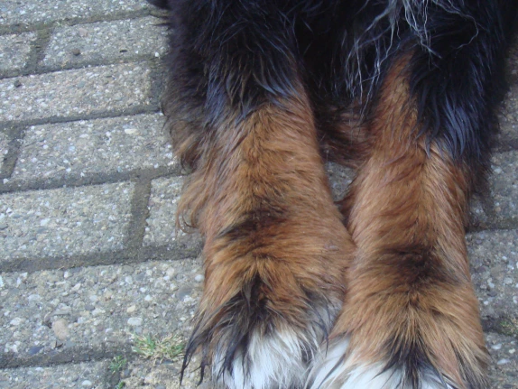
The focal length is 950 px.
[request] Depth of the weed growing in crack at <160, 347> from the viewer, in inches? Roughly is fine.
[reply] 20 inches
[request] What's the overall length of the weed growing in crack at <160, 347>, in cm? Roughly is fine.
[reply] 3 centimetres
